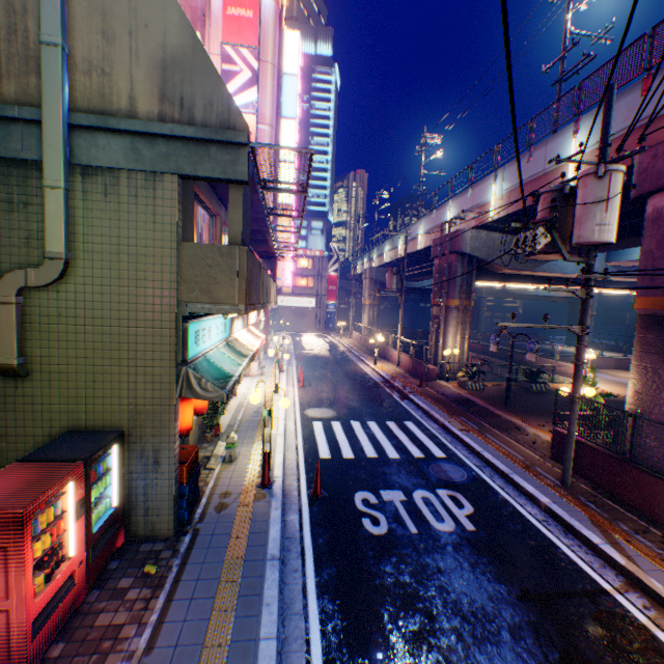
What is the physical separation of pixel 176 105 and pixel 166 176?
118cm

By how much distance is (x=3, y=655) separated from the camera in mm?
3725

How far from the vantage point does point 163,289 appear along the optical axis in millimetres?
5793

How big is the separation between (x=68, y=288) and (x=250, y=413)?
855cm

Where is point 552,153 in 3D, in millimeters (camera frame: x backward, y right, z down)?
(-13688, 9089, -7378)

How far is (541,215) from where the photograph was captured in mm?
8672

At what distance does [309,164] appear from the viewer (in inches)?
264

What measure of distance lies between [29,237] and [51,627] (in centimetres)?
559

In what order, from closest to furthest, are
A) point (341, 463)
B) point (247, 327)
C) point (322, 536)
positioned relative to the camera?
point (322, 536)
point (341, 463)
point (247, 327)

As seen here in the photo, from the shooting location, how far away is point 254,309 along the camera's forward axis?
7863 mm

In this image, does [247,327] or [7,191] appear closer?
[7,191]

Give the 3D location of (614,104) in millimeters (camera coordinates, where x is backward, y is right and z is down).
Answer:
(-11086, 9440, -7604)

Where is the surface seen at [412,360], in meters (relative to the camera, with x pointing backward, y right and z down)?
(-22.27, 5.39, 1.91)

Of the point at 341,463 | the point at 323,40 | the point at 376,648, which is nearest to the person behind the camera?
the point at 376,648

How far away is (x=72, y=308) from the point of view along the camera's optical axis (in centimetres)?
564

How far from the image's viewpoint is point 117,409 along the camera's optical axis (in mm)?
5879

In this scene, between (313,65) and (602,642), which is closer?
(602,642)

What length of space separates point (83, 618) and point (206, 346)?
4.69 meters

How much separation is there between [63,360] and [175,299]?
2144 mm

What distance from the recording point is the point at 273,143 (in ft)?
86.5

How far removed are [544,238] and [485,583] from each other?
7186 mm

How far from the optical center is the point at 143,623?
4.56m

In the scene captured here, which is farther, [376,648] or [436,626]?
[436,626]
